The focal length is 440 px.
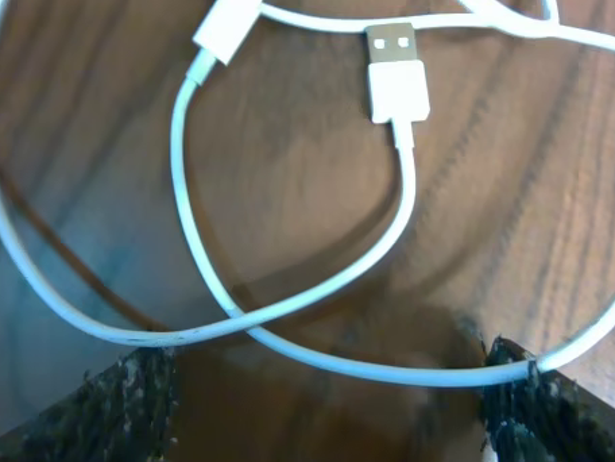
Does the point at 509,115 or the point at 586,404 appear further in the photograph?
the point at 509,115

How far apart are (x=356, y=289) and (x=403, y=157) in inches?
1.37

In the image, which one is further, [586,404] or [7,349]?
[7,349]

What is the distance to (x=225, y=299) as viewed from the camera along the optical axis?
0.103 meters

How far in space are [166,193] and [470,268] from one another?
0.252ft

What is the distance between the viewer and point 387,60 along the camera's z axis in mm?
112

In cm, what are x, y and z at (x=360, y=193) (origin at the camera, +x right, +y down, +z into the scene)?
(1.3, -0.9, 10.9)

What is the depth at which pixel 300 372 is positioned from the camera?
101 mm

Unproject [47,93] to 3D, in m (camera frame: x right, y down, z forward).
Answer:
(-0.070, -0.037, 0.117)

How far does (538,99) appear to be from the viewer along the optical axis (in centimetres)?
11.1

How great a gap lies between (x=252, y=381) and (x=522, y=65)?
0.105 meters

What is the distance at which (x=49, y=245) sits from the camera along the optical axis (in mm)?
109

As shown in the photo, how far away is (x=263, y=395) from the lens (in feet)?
0.330

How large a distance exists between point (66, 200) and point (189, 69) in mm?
46

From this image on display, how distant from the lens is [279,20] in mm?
117

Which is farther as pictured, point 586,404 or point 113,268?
point 113,268

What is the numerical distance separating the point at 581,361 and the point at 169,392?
3.75 inches

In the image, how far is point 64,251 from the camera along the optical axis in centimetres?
10.9

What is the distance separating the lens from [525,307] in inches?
4.00

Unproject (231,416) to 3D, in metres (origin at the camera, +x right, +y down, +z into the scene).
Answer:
(-0.017, 0.042, 0.100)

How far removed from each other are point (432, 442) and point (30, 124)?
12.7 cm
